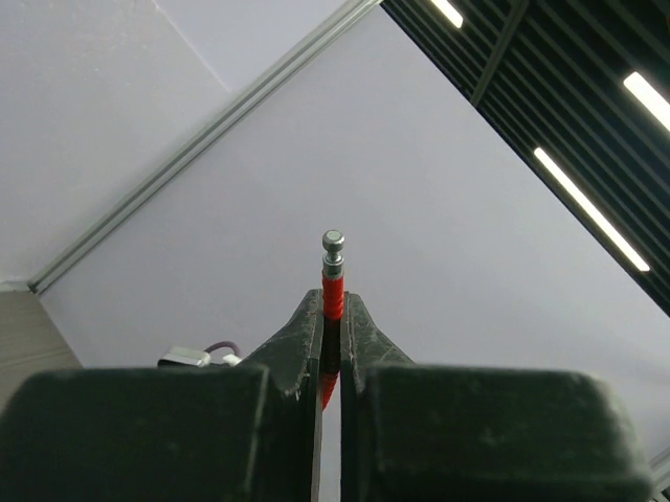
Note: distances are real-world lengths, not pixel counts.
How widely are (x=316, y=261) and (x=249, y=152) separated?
0.270 m

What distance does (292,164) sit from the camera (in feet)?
2.766

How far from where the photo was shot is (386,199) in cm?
81.7

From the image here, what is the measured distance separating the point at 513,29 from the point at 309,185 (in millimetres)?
2289

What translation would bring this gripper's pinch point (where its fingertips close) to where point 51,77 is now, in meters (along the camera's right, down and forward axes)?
(-0.363, -0.243, 0.374)

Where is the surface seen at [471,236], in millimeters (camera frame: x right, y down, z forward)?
(264, -31, 793)

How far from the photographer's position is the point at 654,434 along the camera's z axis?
72.2 cm

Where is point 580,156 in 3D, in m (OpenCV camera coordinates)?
(1.671, -0.657, 2.769)

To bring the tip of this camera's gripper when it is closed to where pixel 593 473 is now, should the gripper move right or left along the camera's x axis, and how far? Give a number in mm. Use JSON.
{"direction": "right", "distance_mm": 21}

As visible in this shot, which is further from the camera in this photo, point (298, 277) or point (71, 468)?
point (298, 277)

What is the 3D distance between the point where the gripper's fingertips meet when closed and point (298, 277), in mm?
684

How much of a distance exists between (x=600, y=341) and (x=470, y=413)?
875mm

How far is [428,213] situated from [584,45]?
1940 millimetres

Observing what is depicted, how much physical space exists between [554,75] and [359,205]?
234.1cm

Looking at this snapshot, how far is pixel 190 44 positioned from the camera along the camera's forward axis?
25.00 inches

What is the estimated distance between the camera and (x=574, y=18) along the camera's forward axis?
2.078 meters

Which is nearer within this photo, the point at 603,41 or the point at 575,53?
the point at 603,41

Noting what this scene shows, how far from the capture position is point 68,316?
2.867ft

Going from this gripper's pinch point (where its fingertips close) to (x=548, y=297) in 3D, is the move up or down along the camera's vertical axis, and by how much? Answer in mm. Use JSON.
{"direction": "down", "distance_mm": 68}

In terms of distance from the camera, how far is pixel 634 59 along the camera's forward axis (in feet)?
6.232

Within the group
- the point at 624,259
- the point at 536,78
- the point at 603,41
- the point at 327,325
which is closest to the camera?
the point at 327,325

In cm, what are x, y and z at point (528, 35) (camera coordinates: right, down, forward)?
(114.5, -129.3, 240.7)

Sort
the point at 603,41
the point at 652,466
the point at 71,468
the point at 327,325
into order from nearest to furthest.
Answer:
the point at 71,468 → the point at 327,325 → the point at 652,466 → the point at 603,41

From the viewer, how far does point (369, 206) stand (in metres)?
0.821

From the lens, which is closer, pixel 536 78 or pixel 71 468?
pixel 71 468

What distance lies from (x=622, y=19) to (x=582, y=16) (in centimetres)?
17.6

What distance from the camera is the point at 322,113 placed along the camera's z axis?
842 mm
